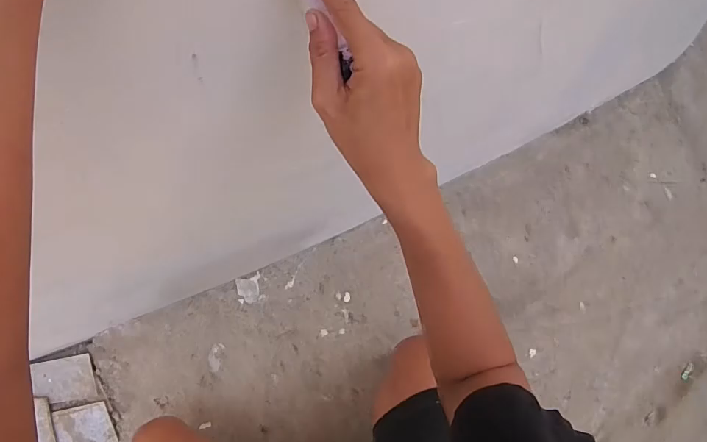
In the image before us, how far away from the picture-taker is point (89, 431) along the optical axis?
678 millimetres

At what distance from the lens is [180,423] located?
604 millimetres

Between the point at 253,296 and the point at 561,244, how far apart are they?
0.630 meters

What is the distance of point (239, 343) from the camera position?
0.761m

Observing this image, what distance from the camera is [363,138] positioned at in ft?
0.932

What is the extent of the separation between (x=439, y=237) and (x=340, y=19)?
0.164 metres

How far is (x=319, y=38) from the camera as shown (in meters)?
0.267

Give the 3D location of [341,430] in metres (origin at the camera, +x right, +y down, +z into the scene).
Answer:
(-0.004, 0.363, 0.731)

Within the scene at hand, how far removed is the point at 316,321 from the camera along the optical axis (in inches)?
31.18

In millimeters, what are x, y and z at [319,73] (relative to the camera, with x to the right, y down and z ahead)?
(-19, -93, 276)

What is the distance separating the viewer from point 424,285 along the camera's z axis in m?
0.338

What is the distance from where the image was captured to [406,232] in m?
0.323

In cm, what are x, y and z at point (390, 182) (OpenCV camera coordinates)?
(2.5, -2.5, 30.1)

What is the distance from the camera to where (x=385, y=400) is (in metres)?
0.607
